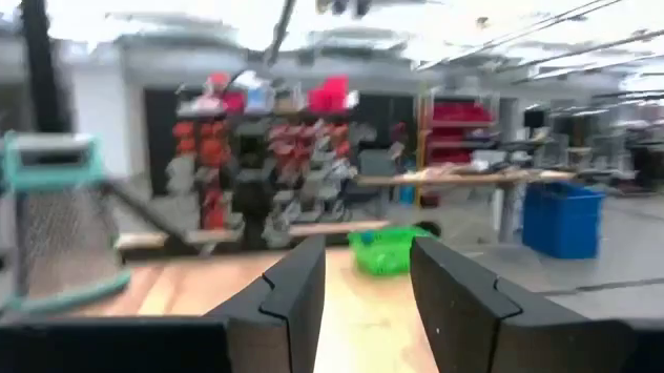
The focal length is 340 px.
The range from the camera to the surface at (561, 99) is 5.02 metres.
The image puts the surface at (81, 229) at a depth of 0.54 metres.
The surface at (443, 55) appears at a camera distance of 4.99 metres.
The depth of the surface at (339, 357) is 0.40 metres.
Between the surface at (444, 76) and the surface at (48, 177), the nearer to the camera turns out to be the surface at (48, 177).
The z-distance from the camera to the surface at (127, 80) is 4.45 metres.
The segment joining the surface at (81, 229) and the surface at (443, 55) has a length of 5.30 metres.
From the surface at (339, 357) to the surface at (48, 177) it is 0.48 metres.
